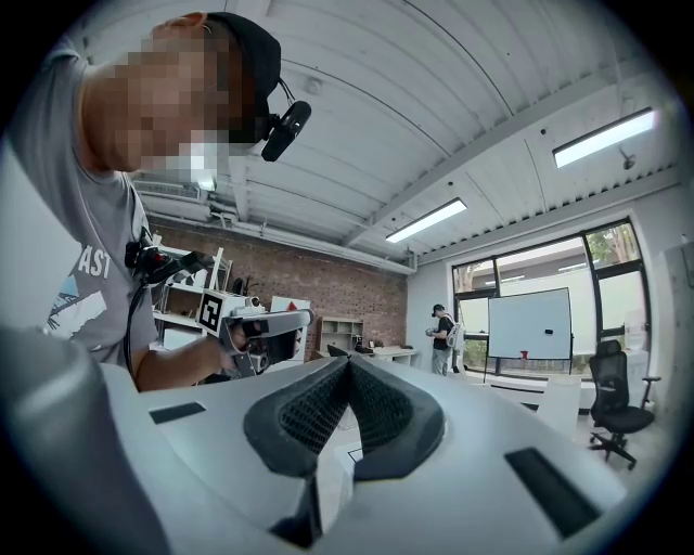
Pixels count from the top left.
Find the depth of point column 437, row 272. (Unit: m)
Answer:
About 3.46 m
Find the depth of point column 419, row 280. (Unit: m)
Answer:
About 3.90 m
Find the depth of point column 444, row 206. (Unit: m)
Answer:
About 1.57 m
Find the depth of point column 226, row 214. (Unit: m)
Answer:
About 2.07 m
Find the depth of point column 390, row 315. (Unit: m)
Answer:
About 3.78 m
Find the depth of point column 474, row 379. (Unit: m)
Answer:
About 2.15 m
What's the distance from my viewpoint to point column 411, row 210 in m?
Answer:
About 2.24 m
